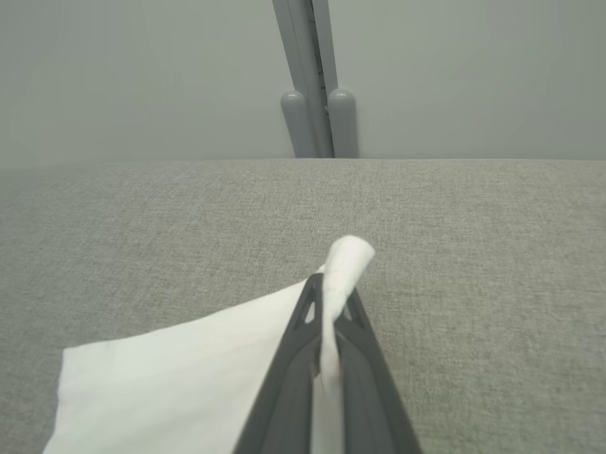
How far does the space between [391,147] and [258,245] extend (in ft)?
1.431

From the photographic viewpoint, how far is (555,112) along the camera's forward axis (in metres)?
0.396

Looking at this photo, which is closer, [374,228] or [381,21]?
[374,228]

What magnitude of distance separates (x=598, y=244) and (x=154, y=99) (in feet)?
1.915

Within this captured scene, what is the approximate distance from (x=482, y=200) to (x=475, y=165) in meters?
0.029

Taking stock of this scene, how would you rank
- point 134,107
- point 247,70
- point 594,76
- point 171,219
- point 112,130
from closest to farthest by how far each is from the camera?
point 171,219 < point 594,76 < point 247,70 < point 134,107 < point 112,130

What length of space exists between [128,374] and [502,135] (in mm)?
523

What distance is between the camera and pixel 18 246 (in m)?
0.172

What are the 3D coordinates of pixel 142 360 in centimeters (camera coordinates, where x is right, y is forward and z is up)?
(-5.9, 11.3, -4.9)

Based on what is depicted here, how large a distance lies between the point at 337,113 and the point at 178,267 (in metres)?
0.400

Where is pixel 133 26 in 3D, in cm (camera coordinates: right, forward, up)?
(-20.5, 40.2, 24.2)

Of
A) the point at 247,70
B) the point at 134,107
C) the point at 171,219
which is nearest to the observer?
the point at 171,219

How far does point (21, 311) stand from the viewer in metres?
0.141

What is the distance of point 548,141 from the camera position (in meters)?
0.434

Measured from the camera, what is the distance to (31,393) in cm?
11.5

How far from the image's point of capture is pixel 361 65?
1.379ft

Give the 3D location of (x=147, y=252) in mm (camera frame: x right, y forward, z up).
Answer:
(-72, 149, -12)

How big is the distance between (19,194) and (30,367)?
0.142 m

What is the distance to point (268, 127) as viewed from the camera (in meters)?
0.549

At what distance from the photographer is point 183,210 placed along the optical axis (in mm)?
164

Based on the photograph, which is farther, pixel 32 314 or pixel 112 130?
pixel 112 130

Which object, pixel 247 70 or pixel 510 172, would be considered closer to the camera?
pixel 510 172

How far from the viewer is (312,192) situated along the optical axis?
0.516 feet
